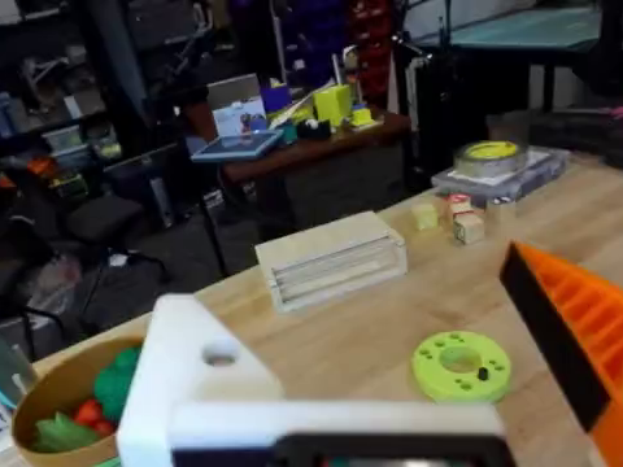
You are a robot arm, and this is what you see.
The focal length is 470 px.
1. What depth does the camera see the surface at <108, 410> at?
0.40 metres
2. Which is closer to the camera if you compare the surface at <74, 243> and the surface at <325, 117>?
the surface at <325, 117>
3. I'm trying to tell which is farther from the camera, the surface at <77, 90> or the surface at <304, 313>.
the surface at <77, 90>
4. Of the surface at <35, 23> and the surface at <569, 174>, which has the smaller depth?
the surface at <569, 174>
